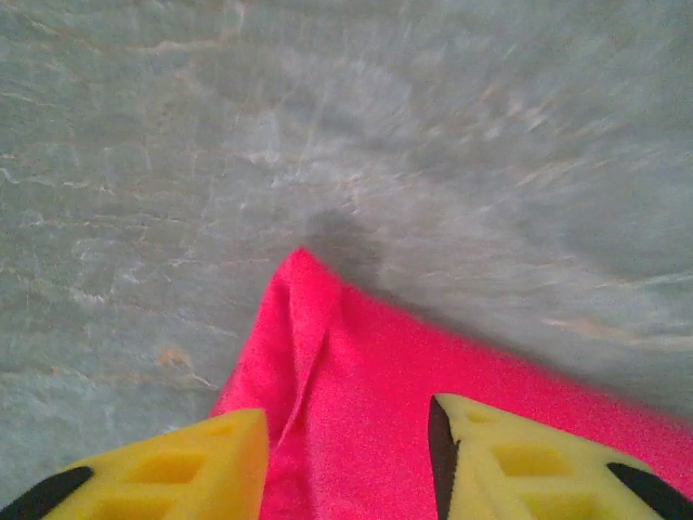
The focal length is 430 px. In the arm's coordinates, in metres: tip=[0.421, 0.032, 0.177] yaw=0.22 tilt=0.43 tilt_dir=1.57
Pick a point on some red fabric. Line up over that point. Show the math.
Red fabric: at (344, 373)
Going straight down, the gripper lands at: (325, 319)
Error right in the picture: about 0.010 m
Error up in the picture: about -0.030 m
Picture right, in the arm's axes = (cos(yaw), sin(yaw)) = (cos(0.22), sin(0.22)) = (0.976, 0.218)
Picture up, in the arm's axes = (-sin(yaw), cos(yaw)) = (-0.218, 0.976)
Move = error right * picture right + error up * picture up = 0.010 * (0.976, 0.218) + (-0.030) * (-0.218, 0.976) = (0.016, -0.027) m
New position = tip + move = (0.421, 0.032) + (0.016, -0.027) = (0.437, 0.005) m
Distance to move = sqrt(0.016^2 + (-0.027)^2) = 0.031 m
Lined up to begin with (within 0.02 m)? 0.031 >= 0.02, so no
